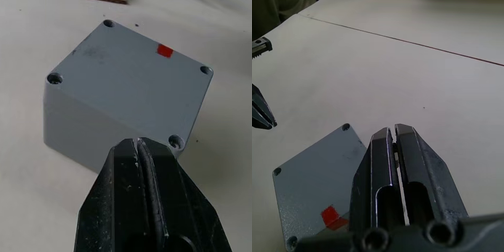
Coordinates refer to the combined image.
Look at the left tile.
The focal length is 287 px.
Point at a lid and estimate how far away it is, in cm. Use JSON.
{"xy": [131, 82], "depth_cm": 15.4}
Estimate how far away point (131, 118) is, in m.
0.139
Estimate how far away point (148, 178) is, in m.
0.072
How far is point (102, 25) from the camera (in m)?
0.178
